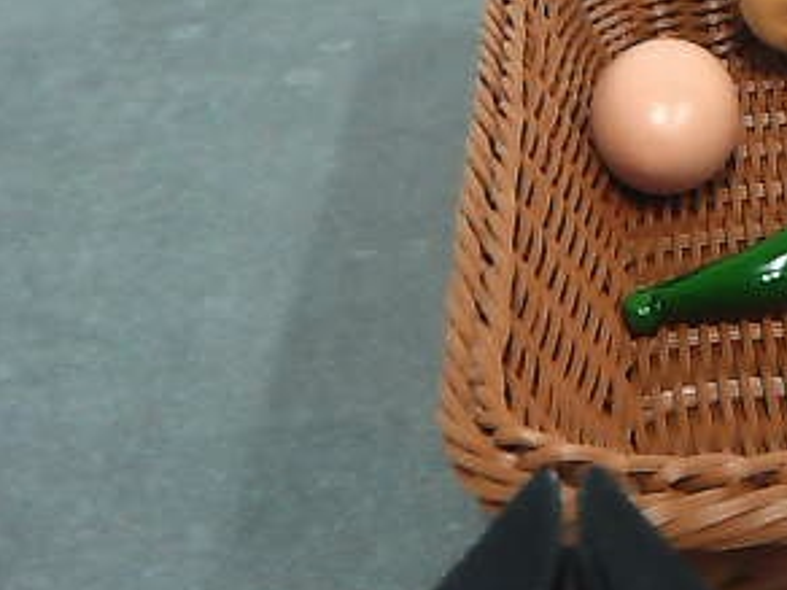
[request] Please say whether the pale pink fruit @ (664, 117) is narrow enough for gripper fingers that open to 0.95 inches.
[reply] No
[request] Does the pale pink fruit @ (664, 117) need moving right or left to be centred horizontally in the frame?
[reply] Left
